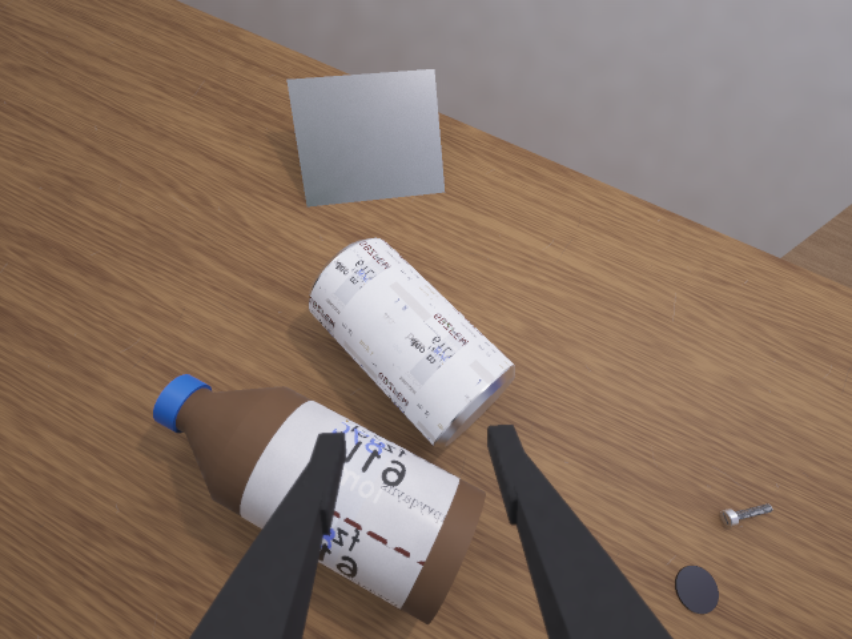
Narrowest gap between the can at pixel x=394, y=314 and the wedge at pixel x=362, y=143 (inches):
2.8
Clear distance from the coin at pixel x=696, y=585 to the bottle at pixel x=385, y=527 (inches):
4.9
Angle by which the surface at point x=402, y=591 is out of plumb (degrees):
39
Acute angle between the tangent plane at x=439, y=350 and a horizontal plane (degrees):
4
